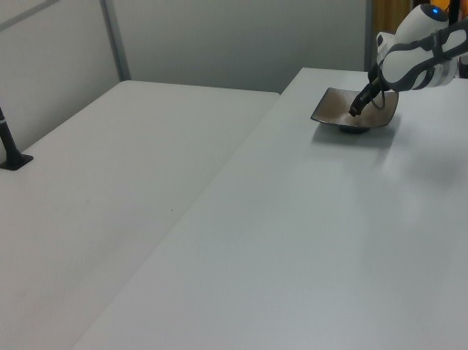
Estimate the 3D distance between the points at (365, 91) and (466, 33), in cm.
38.0
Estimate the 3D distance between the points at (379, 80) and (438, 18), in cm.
21.2
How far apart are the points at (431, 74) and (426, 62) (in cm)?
7.7
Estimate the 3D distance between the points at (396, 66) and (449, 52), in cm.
12.4
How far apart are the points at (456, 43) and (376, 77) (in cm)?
31.4
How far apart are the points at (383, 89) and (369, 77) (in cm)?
4.6
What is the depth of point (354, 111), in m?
1.50
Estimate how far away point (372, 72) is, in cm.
139.5
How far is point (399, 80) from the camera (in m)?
1.21
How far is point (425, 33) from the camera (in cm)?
124.2
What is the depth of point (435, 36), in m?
1.12
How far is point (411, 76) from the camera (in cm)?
118.7
